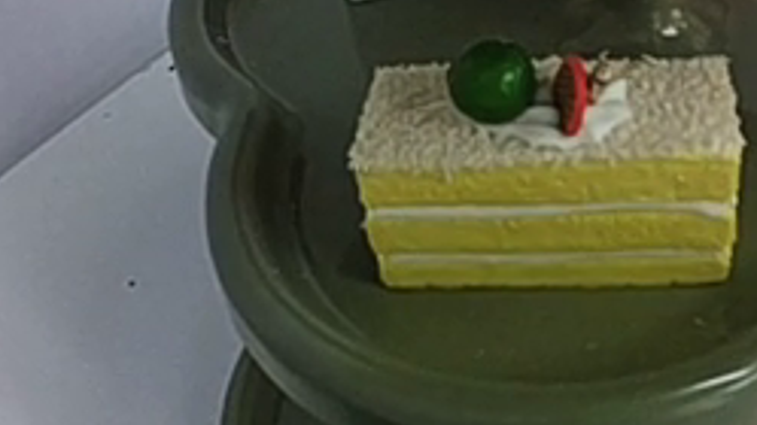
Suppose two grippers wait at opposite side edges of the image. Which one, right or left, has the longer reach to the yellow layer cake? Left.
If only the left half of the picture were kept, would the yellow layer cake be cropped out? Yes.
